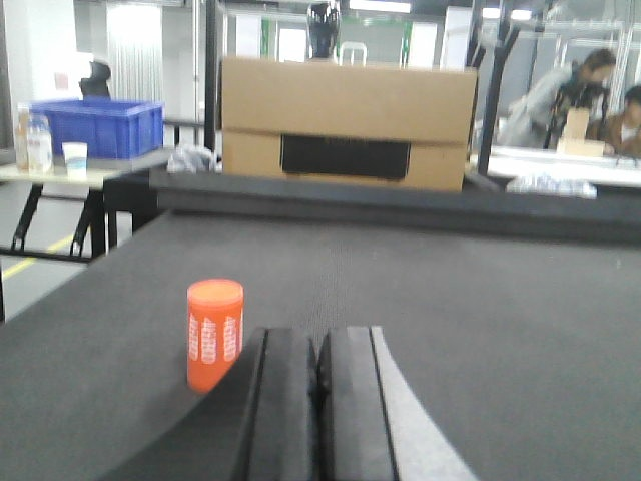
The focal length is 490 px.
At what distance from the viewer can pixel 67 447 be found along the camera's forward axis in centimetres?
34.9

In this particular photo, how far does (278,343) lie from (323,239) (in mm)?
744

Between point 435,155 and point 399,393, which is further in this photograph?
point 435,155

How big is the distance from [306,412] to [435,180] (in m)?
0.912

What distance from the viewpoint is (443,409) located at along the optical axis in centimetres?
41.1

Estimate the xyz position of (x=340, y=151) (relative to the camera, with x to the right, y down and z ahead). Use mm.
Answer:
(60, -129, 943)

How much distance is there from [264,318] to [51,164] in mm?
1237

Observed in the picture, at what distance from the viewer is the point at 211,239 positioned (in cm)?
82.0

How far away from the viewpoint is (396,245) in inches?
33.08

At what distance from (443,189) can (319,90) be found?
0.303 meters

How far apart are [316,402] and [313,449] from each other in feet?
0.036

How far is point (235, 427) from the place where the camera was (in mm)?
76

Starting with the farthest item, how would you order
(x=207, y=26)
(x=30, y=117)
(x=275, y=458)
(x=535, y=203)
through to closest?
(x=207, y=26) > (x=30, y=117) > (x=535, y=203) > (x=275, y=458)

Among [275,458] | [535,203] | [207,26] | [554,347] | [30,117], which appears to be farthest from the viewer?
[207,26]

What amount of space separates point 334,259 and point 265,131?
0.310 meters

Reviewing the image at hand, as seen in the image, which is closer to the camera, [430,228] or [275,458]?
[275,458]

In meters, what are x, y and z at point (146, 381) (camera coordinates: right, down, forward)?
(-0.139, 0.139, 0.428)

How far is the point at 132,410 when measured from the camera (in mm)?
391

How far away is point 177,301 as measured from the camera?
587 millimetres

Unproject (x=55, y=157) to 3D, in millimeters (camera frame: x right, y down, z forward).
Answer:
(-802, -196, 1583)

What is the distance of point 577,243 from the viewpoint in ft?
3.003

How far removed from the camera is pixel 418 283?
676mm
